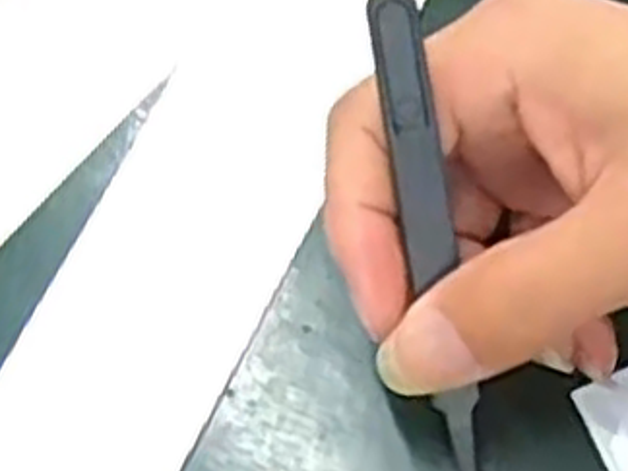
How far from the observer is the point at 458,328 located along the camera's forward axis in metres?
0.225

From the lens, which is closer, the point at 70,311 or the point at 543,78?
the point at 543,78

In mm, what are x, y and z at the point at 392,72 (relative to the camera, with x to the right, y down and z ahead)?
(15, -31, 232)

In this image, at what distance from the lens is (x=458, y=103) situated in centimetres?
23.3

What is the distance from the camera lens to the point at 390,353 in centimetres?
23.5

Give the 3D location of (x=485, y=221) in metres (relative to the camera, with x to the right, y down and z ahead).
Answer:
(0.037, -0.003, 0.268)

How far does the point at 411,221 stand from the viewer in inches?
9.30

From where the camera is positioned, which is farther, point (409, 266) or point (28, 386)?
point (28, 386)

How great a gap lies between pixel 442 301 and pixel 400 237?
0.051 feet

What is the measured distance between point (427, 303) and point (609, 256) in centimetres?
3.7

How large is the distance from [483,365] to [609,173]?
0.138 feet

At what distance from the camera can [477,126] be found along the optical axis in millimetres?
234

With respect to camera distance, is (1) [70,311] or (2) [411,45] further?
(1) [70,311]

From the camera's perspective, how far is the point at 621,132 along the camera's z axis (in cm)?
22.3

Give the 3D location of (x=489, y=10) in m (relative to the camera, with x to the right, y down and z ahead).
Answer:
(0.033, -0.043, 0.234)

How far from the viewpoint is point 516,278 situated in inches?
8.67

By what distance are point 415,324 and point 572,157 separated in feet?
0.141

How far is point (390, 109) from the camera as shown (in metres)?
0.233

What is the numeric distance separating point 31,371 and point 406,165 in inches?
4.32

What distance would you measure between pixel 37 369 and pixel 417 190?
0.355 ft

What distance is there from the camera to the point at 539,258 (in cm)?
21.9
